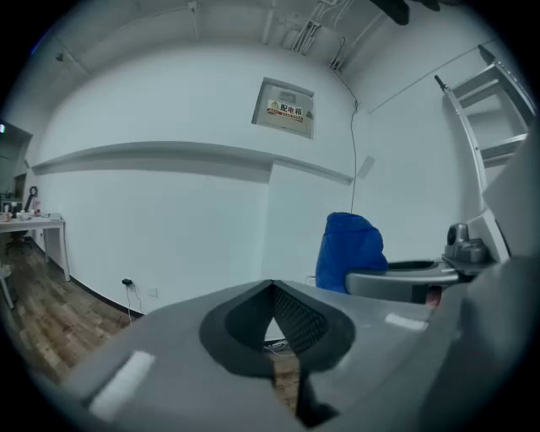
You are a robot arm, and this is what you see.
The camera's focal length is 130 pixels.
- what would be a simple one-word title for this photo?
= room
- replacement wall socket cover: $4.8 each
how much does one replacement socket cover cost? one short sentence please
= it costs $4.8.
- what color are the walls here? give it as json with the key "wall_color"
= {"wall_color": "white"}
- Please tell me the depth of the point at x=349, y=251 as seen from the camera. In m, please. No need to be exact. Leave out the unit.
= 0.12
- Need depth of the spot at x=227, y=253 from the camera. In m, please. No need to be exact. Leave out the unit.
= 0.85
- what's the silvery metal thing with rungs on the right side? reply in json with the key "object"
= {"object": "ladder"}
